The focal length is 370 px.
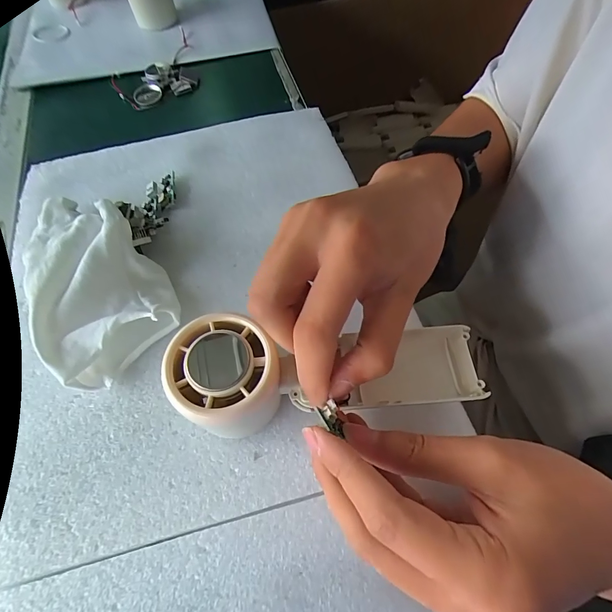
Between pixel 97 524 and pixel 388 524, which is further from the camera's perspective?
pixel 97 524

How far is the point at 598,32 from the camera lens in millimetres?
189

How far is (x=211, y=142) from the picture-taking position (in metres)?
0.35

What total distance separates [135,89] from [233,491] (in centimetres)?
47.1

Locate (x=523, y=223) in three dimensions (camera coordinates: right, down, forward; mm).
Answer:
(159, -60, 267)

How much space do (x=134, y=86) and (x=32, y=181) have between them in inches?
7.82

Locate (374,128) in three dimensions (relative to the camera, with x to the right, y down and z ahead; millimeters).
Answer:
(168, -437, 900)

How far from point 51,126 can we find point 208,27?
0.836 ft

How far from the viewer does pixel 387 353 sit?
172 mm

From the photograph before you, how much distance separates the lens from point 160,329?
238mm

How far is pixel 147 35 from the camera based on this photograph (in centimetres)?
48.9

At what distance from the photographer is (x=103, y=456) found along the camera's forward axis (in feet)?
0.68

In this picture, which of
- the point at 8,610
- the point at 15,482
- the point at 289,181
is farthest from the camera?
the point at 289,181

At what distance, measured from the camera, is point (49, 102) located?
0.43 metres

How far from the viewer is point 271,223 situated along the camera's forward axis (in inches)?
11.25

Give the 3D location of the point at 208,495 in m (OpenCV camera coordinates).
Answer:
(-0.052, 0.102, 0.196)

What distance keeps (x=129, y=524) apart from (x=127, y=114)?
0.41 m

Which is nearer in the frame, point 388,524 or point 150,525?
point 388,524

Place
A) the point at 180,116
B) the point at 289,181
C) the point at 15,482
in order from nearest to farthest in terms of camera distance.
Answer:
the point at 15,482 < the point at 289,181 < the point at 180,116

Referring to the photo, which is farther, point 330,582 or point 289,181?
point 289,181

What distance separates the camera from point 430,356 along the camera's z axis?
0.688 feet

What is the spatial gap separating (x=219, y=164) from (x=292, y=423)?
0.782 feet

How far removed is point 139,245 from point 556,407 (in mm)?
322
